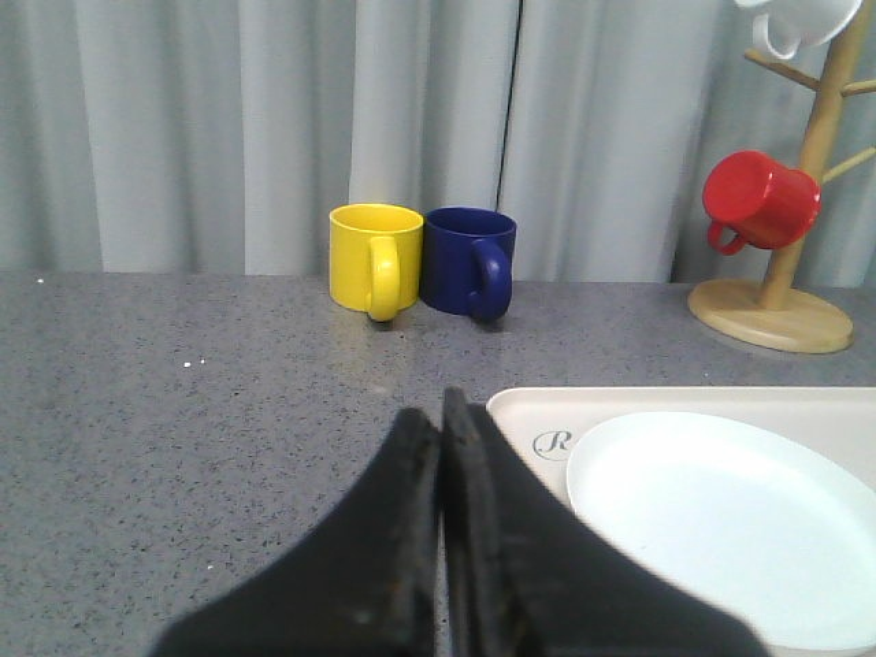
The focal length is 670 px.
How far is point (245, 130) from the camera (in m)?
0.63
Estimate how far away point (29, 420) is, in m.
0.44
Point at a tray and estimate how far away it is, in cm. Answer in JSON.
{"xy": [542, 420], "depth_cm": 47.4}
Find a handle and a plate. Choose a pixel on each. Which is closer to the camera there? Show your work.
Handle: at (487, 301), depth ≈ 58.4 cm
Plate: at (726, 507), depth ≈ 40.3 cm
Comparison: 40.3 < 58.4
Closer to the camera: plate
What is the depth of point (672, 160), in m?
0.68
